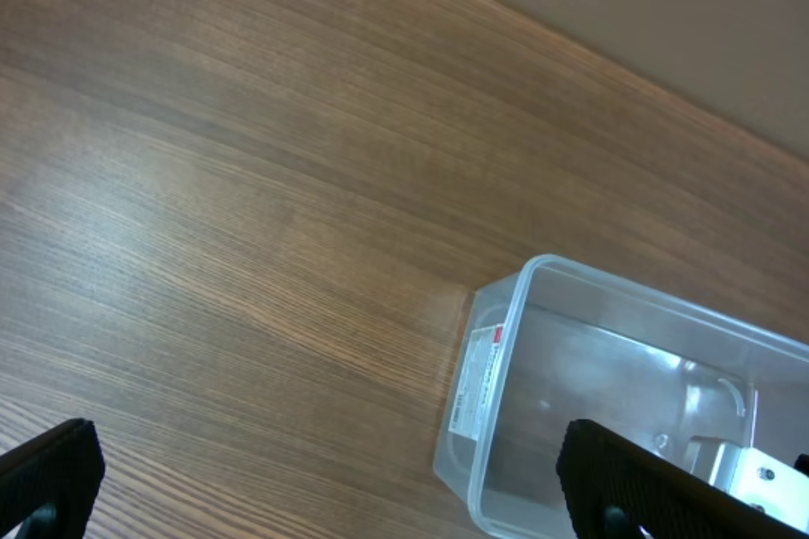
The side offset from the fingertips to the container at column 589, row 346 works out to 8.8 inches right.
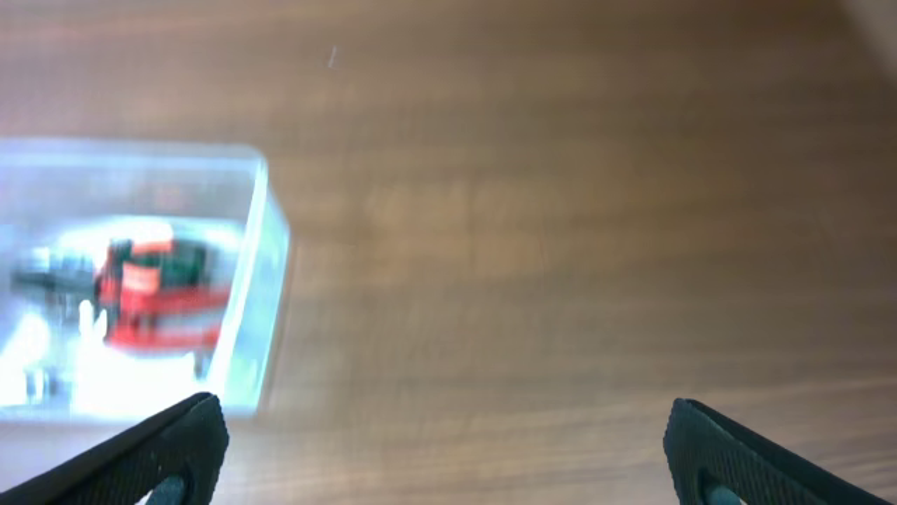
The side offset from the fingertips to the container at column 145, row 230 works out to 11.0 inches left.
